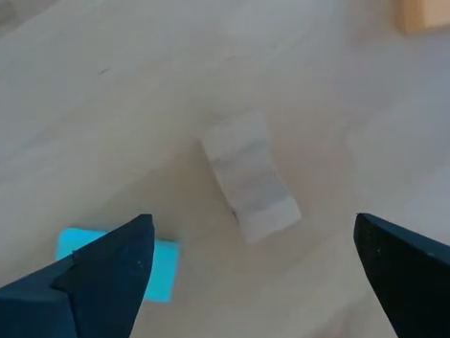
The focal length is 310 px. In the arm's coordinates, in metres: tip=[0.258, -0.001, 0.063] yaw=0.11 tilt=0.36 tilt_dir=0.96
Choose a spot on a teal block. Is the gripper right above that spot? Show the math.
Teal block: at (163, 272)
Spot straight below the gripper: (212, 200)
Offset right in the picture ~ -0.028 m
Offset up in the picture ~ -0.037 m
Picture right, in the arm's axes = (cos(yaw), sin(yaw)) = (cos(0.11), sin(0.11)) = (0.994, 0.110)
Picture up, in the arm's axes = (-sin(yaw), cos(yaw)) = (-0.110, 0.994)
Move = offset right * picture right + offset up * picture up = -0.028 * (0.994, 0.110) + (-0.037) * (-0.110, 0.994) = (-0.024, -0.040) m
Target = tip + move = (0.258, -0.001) + (-0.024, -0.040) = (0.234, -0.041) m
Distance to move = sqrt((-0.024)**2 + (-0.040)**2) = 0.047 m
Lined up (within 0.02 m)? 0.047 >= 0.02, so no
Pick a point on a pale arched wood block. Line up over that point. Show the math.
Pale arched wood block: at (251, 187)
Spot straight below the gripper: (212, 200)
Offset right in the picture ~ 0.022 m
Offset up in the picture ~ 0.008 m
Picture right, in the arm's axes = (cos(yaw), sin(yaw)) = (cos(0.11), sin(0.11)) = (0.994, 0.110)
Picture up, in the arm's axes = (-sin(yaw), cos(yaw)) = (-0.110, 0.994)
Move = offset right * picture right + offset up * picture up = 0.022 * (0.994, 0.110) + 0.008 * (-0.110, 0.994) = (0.021, 0.010) m
Target = tip + move = (0.258, -0.001) + (0.021, 0.010) = (0.279, 0.009) m
Distance to move = sqrt(0.021**2 + 0.010**2) = 0.023 m
Lined up before the move (within 0.02 m)? 0.023 >= 0.02, so no
